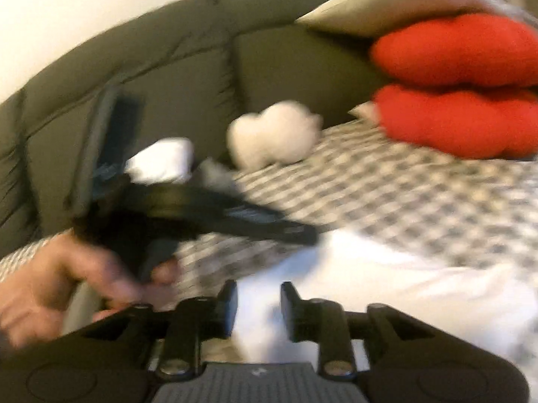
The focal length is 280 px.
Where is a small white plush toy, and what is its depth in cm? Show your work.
Location: (285, 133)
Opposite edges: (267, 108), (285, 164)
Size in the image = √((285 - 267)² + (164 - 108)²) = 59 px
Physical size ≈ 10.2 cm
Distance = focal length · physical size / size in the image = 280 · 10.2 / 59 = 48.4 cm
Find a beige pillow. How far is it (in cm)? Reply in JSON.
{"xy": [381, 1], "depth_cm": 32.0}
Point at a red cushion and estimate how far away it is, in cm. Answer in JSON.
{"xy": [460, 123], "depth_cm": 30.6}
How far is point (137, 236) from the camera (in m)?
0.158
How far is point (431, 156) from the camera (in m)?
0.353
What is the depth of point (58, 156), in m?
0.524
